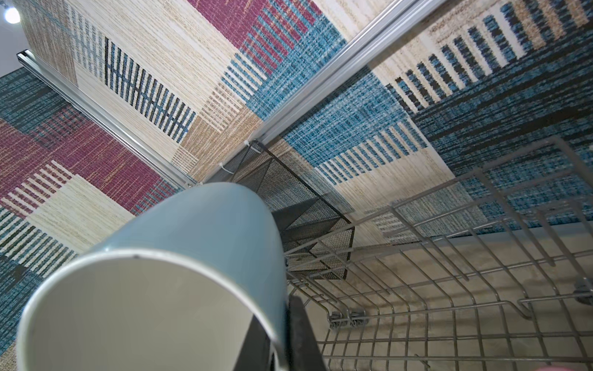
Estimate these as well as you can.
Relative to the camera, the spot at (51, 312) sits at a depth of 0.075m.
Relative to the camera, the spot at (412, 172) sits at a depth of 0.454m.
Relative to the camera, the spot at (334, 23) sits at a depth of 0.315m.
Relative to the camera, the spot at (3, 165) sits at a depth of 0.527m.
